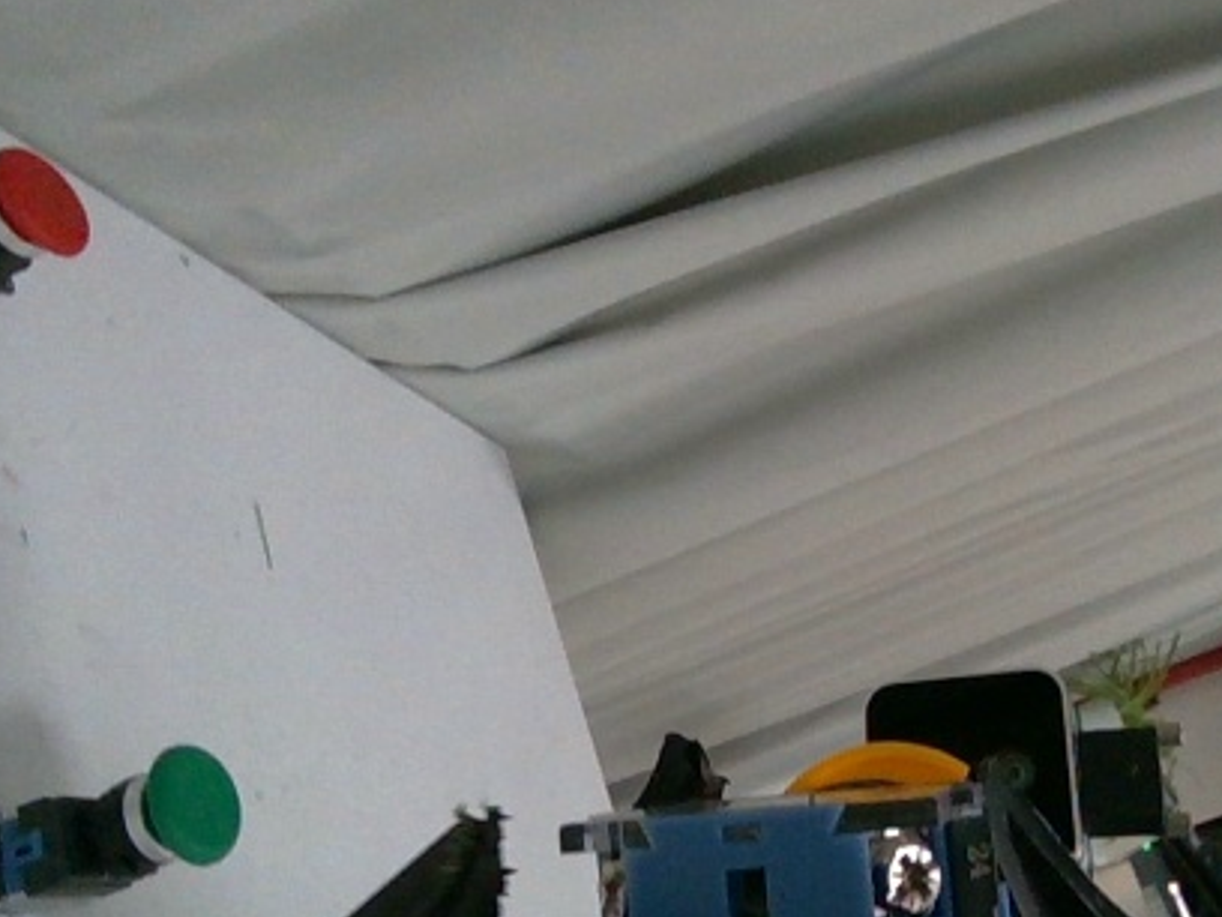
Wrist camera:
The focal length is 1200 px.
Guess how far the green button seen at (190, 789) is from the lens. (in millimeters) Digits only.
366
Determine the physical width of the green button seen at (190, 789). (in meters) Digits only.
0.030
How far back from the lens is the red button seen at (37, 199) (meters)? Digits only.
0.401
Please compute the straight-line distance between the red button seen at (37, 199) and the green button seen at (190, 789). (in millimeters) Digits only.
209
